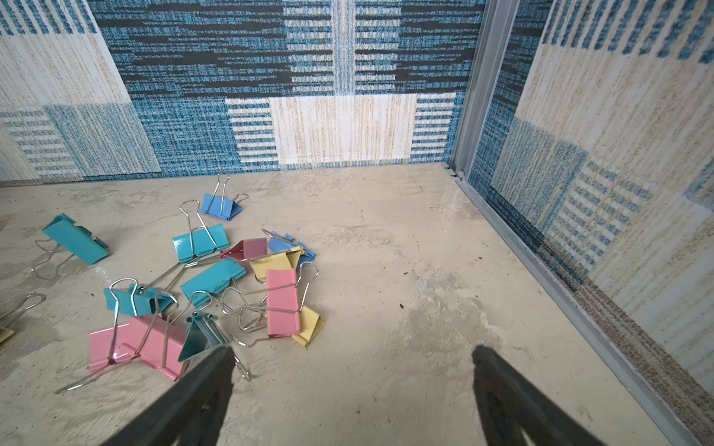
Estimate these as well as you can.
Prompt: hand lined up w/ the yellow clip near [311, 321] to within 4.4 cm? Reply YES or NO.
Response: NO

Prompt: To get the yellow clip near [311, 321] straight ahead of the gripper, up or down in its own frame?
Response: down

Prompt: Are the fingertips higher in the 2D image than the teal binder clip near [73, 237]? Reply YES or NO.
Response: NO

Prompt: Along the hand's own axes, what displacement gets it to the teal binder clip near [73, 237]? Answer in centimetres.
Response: 29.4 left, 4.3 down, 16.1 forward

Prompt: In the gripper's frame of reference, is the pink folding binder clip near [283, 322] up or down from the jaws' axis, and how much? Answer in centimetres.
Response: 7.0 down

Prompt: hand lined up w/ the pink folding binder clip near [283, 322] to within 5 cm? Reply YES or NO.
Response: NO

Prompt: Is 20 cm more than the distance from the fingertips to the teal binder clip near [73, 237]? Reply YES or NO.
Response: NO

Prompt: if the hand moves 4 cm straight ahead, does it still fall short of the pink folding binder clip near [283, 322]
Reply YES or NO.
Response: YES

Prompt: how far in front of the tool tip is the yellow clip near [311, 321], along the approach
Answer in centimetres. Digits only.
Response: 9.1

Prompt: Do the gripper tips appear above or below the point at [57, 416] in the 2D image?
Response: above

